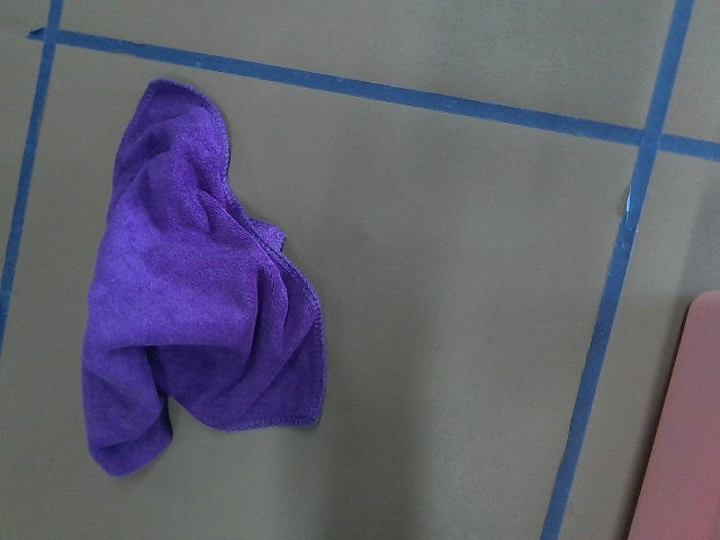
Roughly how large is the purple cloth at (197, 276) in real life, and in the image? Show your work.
Physical size ≈ 22.2 cm
Endpoints: (186, 86), (206, 423)
Size in the image = √((206 − 186)² + (423 − 86)²) = 338 px
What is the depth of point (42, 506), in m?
0.376
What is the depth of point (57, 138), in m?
0.363
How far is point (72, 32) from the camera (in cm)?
35.8
